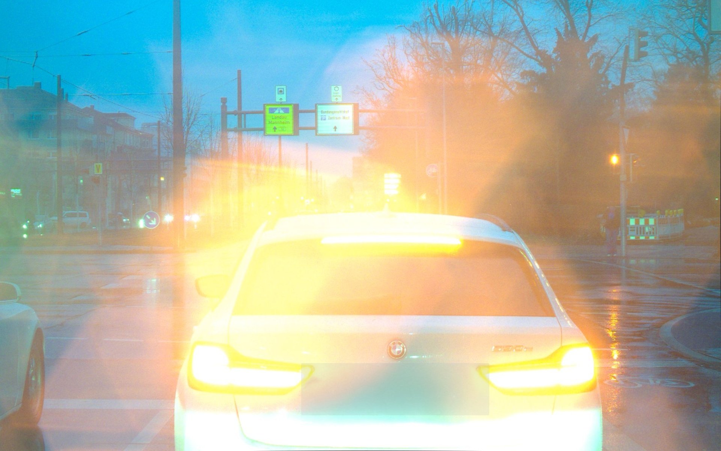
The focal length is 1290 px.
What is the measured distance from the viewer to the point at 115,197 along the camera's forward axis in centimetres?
4889

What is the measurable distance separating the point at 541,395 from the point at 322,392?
834 millimetres

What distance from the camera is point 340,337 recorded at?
16.0ft

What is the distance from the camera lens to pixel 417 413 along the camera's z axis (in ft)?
15.8

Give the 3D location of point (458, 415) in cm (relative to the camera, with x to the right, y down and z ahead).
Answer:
(38, 73, 484)

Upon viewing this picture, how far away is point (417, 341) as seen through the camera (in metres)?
4.86

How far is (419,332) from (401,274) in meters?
0.23

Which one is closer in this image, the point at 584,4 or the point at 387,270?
the point at 387,270

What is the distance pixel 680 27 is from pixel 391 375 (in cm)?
1264

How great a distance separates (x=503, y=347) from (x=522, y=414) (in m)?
0.26

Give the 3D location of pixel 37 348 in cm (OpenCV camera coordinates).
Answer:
(-210, 83, 844)

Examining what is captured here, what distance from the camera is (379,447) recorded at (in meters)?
4.83

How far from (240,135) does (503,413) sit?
6494cm

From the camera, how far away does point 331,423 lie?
4.85m

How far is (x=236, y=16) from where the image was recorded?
225ft

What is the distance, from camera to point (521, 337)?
492 cm

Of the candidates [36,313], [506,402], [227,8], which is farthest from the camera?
[227,8]

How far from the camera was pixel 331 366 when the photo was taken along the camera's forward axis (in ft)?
15.9

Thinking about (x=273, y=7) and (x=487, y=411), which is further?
(x=273, y=7)

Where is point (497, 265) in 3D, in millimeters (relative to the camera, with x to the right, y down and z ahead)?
(528, 169, 4871)

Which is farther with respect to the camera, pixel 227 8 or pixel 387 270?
pixel 227 8

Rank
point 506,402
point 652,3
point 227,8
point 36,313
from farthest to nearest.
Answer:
point 227,8
point 652,3
point 36,313
point 506,402

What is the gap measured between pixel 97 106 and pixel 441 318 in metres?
45.2
